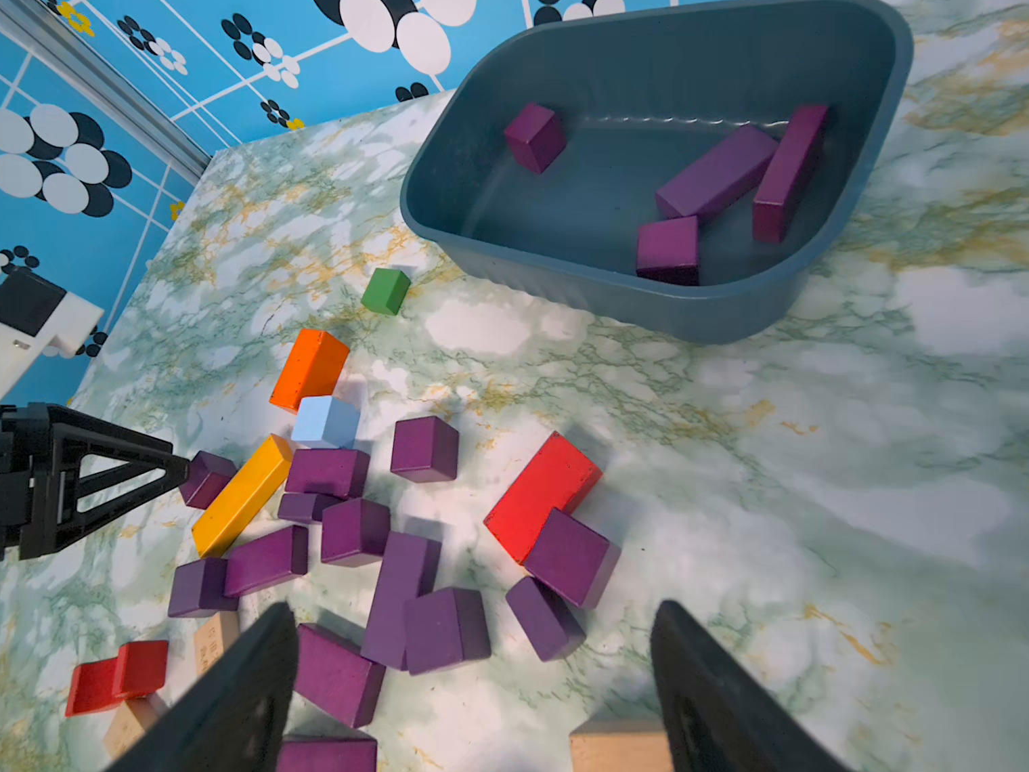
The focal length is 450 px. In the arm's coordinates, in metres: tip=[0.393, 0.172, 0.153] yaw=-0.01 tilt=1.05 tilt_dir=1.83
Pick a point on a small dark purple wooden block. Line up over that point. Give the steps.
Small dark purple wooden block: pixel (271, 559)
Going straight down, the gripper lands at: (595, 643)
Error right in the image: about -0.197 m
Error up in the image: about 0.043 m
Image right, in the arm's axes = (cos(yaw), sin(yaw)) = (cos(-0.01), sin(-0.01)) = (1.000, -0.010)
Image up, in the arm's axes = (-sin(yaw), cos(yaw)) = (0.010, 1.000)
Move = error right * image right + error up * image up = -0.197 * (1.000, -0.010) + 0.043 * (0.010, 1.000) = (-0.197, 0.045) m
Target = tip + move = (0.393, 0.172) + (-0.197, 0.045) = (0.196, 0.217) m
Length of the move = sqrt((-0.197)^2 + 0.045^2) = 0.202 m
Lined up before the move (within 0.02 m)? 0.202 >= 0.02, so no
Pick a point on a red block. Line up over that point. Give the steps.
Red block: pixel (560, 474)
Going straight down, the gripper lands at: (595, 643)
Error right in the image: about -0.005 m
Error up in the image: about 0.069 m
Image right, in the arm's axes = (cos(yaw), sin(yaw)) = (cos(-0.01), sin(-0.01)) = (1.000, -0.010)
Image up, in the arm's axes = (-sin(yaw), cos(yaw)) = (0.010, 1.000)
Move = error right * image right + error up * image up = -0.005 * (1.000, -0.010) + 0.069 * (0.010, 1.000) = (-0.004, 0.069) m
Target = tip + move = (0.393, 0.172) + (-0.004, 0.069) = (0.389, 0.241) m
Length of the move = sqrt((-0.004)^2 + 0.069^2) = 0.069 m
Lined up before the move (within 0.02 m)? 0.069 >= 0.02, so no
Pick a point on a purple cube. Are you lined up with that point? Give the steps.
Purple cube: pixel (424, 452)
Going straight down, the gripper lands at: (595, 643)
Error right in the image: about -0.076 m
Error up in the image: about 0.086 m
Image right, in the arm's axes = (cos(yaw), sin(yaw)) = (cos(-0.01), sin(-0.01)) = (1.000, -0.010)
Image up, in the arm's axes = (-sin(yaw), cos(yaw)) = (0.010, 1.000)
Move = error right * image right + error up * image up = -0.076 * (1.000, -0.010) + 0.086 * (0.010, 1.000) = (-0.075, 0.087) m
Target = tip + move = (0.393, 0.172) + (-0.075, 0.087) = (0.318, 0.259) m
Length of the move = sqrt((-0.075)^2 + 0.087^2) = 0.115 m
Lined up (within 0.02 m)? 0.115 >= 0.02, so no
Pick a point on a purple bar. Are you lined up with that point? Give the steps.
Purple bar: pixel (722, 175)
Going straight down, the gripper lands at: (595, 643)
Error right in the image: about 0.104 m
Error up in the image: about 0.210 m
Image right, in the arm's axes = (cos(yaw), sin(yaw)) = (cos(-0.01), sin(-0.01)) = (1.000, -0.010)
Image up, in the arm's axes = (-sin(yaw), cos(yaw)) = (0.010, 1.000)
Move = error right * image right + error up * image up = 0.104 * (1.000, -0.010) + 0.210 * (0.010, 1.000) = (0.106, 0.209) m
Target = tip + move = (0.393, 0.172) + (0.106, 0.209) = (0.499, 0.381) m
Length of the move = sqrt(0.106^2 + 0.209^2) = 0.234 m
Lined up (within 0.02 m)? 0.234 >= 0.02, so no
